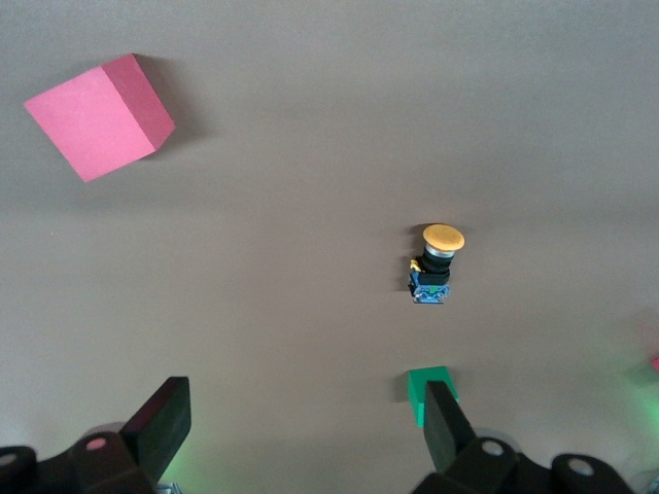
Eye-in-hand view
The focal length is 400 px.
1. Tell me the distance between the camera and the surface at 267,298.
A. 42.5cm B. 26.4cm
A. 42.5cm
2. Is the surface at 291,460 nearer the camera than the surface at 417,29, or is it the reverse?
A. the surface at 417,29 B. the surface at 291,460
A. the surface at 417,29
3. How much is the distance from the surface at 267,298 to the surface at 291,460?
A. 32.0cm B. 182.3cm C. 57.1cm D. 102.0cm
A. 32.0cm
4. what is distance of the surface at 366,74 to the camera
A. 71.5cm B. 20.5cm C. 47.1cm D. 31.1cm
D. 31.1cm
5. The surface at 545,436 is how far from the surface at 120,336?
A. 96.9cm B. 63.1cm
B. 63.1cm
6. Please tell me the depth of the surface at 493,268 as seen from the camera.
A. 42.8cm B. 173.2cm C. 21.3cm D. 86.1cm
A. 42.8cm
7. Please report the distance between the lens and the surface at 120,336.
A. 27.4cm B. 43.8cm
B. 43.8cm
